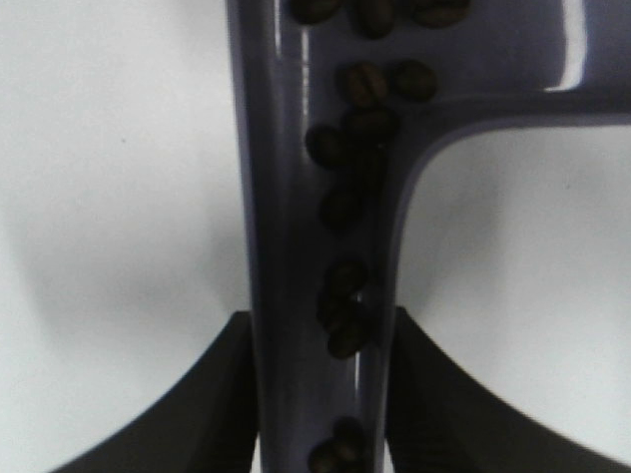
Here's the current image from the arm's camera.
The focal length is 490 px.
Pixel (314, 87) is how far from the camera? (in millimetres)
Approx. 104 mm

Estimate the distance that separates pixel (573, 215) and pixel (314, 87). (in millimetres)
Approx. 64 mm

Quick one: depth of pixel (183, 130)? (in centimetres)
Approx. 10.9 cm

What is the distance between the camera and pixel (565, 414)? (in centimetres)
Approx. 13.2 cm

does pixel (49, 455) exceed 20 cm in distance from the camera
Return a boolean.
False

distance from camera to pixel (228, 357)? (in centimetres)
Approx. 9.5 cm

